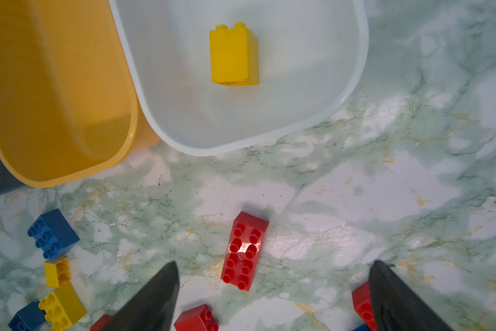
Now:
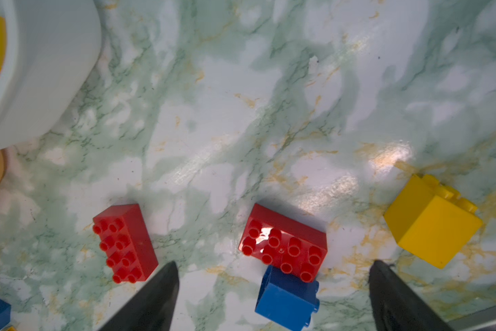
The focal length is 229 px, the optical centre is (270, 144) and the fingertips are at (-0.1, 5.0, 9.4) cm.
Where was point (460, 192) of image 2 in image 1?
out of view
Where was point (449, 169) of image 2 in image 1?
out of view
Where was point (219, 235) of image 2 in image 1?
[327, 283]
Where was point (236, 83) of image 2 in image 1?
[417, 181]
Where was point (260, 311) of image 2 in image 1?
out of view
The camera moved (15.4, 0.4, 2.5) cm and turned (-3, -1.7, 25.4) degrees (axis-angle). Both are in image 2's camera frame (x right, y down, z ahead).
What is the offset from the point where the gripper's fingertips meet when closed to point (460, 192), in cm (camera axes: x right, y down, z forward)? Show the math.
In image 1: out of view, so can't triangulate
Estimated depth ~ 15.2 cm
Right of the camera ~ 12.6 cm
Down from the camera ~ 3.0 cm
Offset = (right, down, depth) - fingertips = (12.6, 3.0, 15.2) - (-0.1, 5.0, 9.4) = (12.7, -2.0, 5.8) cm
Between the fingers? no
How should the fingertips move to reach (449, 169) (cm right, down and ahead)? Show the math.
In image 1: out of view, so can't triangulate
Estimated depth ~ 15.8 cm
Right of the camera = (x - centre x) * depth / focal length = (449 - 270) * 15.8 / 229 = 12.4 cm
Down from the camera = (y - centre y) * depth / focal length = (169 - 144) * 15.8 / 229 = 1.7 cm
Offset = (right, down, depth) - fingertips = (12.4, 1.7, 15.8) - (-0.1, 5.0, 9.4) = (12.5, -3.3, 6.4) cm
Between the fingers? no
